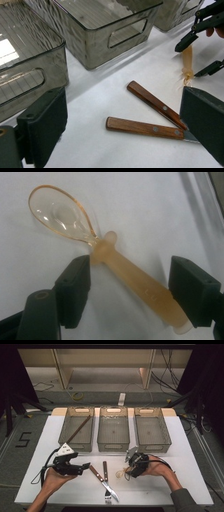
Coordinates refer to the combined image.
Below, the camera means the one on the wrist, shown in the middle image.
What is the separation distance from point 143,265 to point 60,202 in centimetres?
7.8

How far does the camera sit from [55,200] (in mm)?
115

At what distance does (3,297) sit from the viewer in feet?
0.341

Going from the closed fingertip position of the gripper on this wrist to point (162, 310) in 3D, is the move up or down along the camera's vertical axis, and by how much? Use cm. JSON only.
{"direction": "down", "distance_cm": 2.7}

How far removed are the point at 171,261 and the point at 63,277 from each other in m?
0.062

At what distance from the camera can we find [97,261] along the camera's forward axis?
109 millimetres

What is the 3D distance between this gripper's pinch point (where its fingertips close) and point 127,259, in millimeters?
7

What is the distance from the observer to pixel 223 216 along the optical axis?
0.122 metres

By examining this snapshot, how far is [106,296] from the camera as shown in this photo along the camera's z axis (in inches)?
4.31

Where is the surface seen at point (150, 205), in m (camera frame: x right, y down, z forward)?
(0.030, -0.040, 0.120)

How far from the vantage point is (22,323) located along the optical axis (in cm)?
4.9

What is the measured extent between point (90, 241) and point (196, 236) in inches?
3.32

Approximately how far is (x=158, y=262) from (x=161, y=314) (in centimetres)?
3.8

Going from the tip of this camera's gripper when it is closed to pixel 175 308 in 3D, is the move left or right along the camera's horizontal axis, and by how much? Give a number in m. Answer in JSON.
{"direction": "right", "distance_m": 0.026}

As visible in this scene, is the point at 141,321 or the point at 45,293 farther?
the point at 141,321

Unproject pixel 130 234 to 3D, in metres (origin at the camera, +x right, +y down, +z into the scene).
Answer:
(0.014, -0.016, 0.116)

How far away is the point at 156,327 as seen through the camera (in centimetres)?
11.0

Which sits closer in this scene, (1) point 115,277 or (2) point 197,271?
(2) point 197,271

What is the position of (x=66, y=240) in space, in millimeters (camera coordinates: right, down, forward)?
(-33, -11, 112)

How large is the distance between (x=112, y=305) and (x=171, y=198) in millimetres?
97

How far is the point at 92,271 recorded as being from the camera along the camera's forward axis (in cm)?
11.1

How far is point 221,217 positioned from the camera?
12.4cm

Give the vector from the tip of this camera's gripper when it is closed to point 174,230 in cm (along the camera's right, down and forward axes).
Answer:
(3.8, -2.9, 0.8)

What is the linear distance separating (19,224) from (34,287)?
4.7 centimetres
